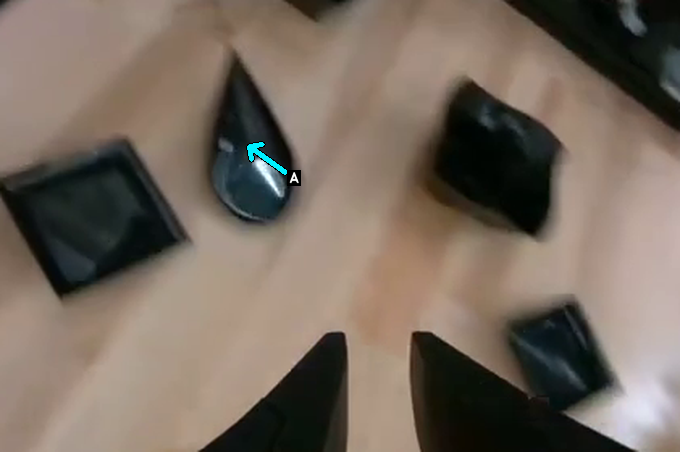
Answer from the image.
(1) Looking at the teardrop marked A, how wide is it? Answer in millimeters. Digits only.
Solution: 35
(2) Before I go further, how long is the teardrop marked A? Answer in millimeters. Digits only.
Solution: 78
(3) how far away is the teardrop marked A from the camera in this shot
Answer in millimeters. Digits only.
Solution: 273
